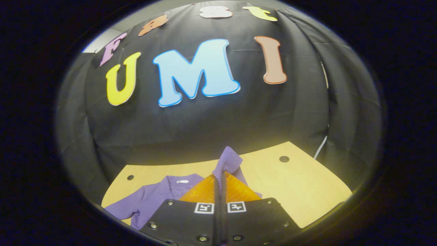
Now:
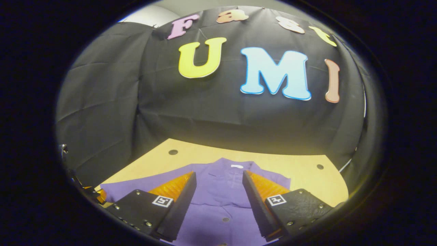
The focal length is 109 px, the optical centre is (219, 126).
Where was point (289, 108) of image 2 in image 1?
[219, 107]
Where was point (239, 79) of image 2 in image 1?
[157, 93]
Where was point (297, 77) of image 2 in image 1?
[217, 69]
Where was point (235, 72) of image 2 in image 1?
[152, 86]
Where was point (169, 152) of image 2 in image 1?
[127, 178]
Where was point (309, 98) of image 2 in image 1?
[238, 89]
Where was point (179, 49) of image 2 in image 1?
[106, 76]
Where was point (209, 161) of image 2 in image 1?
[158, 181]
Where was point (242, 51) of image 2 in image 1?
[154, 61]
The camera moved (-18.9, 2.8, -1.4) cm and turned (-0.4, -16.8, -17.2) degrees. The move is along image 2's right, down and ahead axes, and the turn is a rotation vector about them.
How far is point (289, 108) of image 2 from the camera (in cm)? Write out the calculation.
Match in image 1: (219, 107)
Lens distortion: too large to triangulate
Depth by eye ≈ 43.9 cm
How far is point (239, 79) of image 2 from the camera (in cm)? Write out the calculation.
Match in image 1: (157, 93)
Lens distortion: too large to triangulate
Depth by eye ≈ 47.4 cm
